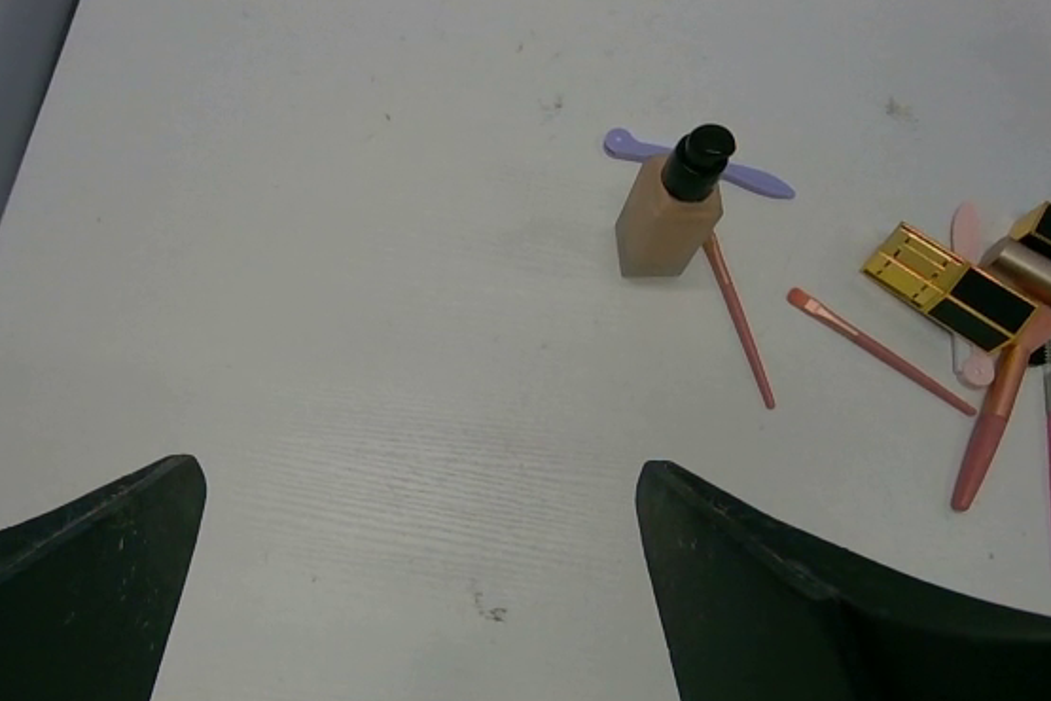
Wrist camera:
which is narrower irl: the dark cap near 695,163 or the tan bottle?
[A] the dark cap
[B] the tan bottle
Answer: [A]
Left or right: in which direction does the dark cap near 695,163 need to move to be horizontally centred, with the camera kept still?
[A] left
[B] right
Answer: [A]
Hey, how would you shift the dark cap near 695,163 so it ends up where the tan bottle near 671,215 is? Use the camera's left/right, up/down and forward/back.
Answer: Left: 0.2 cm, then down: 1.5 cm, then forward: 2.5 cm.
